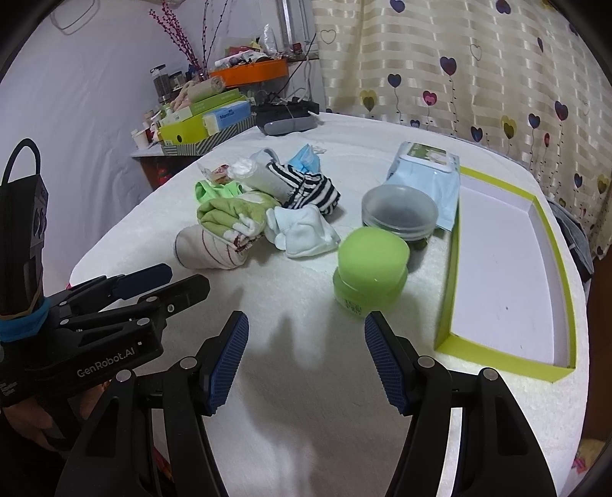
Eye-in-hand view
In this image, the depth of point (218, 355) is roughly 8 cm.
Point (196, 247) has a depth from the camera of 21 cm.
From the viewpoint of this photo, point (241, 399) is 15 cm away.
